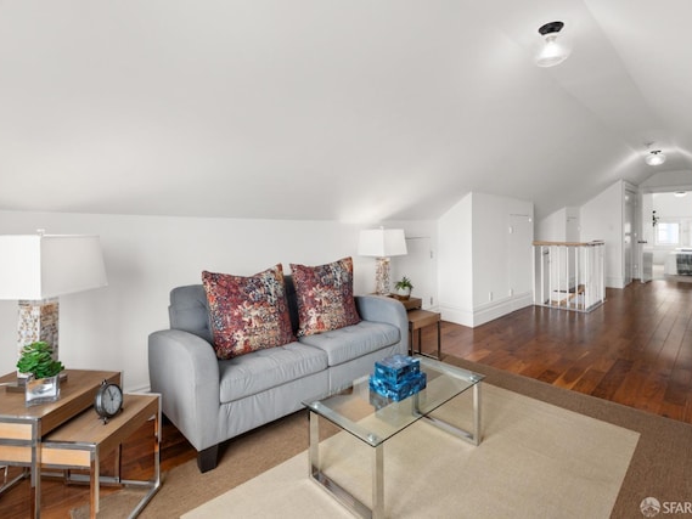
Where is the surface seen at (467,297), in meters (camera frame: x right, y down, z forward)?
(1.50, 0.47, 4.73)

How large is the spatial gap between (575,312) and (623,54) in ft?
12.7

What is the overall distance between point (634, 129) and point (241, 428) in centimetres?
561

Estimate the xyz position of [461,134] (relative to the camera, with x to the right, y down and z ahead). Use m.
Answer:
(1.00, -1.09, 3.31)

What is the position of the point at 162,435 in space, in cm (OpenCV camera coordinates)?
(-112, 107, 226)

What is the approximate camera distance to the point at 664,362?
11.3ft

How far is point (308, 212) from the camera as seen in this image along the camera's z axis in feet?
11.2

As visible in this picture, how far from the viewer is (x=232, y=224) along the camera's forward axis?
119 inches

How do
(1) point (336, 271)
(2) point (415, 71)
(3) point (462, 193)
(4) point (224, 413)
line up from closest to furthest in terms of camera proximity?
1. (4) point (224, 413)
2. (2) point (415, 71)
3. (1) point (336, 271)
4. (3) point (462, 193)

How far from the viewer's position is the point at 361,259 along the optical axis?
4.10 m

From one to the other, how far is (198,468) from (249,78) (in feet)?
6.62

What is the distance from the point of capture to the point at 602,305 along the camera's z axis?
6034 millimetres

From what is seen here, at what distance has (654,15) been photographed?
6.25ft

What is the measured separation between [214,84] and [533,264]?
18.4 ft

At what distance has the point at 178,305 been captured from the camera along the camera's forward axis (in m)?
2.44

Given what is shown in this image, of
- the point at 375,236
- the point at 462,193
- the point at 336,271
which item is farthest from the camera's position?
the point at 462,193

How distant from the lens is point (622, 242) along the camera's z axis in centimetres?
762

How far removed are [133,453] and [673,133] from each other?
21.3 feet

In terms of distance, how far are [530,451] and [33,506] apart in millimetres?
2274

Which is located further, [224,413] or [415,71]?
[415,71]

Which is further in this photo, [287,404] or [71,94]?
[287,404]

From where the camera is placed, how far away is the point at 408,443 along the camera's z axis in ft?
7.11
